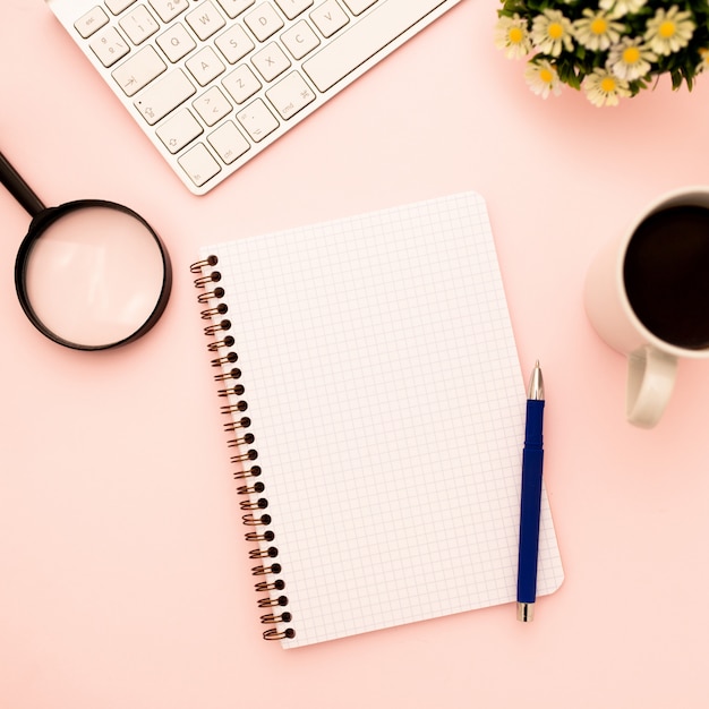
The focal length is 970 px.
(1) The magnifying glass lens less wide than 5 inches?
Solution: yes
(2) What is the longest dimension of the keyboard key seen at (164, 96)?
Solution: around 1.2 inches
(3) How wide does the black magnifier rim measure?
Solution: around 3.1 inches
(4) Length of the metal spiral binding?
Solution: around 7.8 inches
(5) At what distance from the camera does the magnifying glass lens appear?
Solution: around 19.7 inches
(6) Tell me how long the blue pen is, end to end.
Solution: around 5.1 inches
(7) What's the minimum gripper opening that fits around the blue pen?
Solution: around 0.3 inches
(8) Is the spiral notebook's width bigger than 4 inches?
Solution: yes
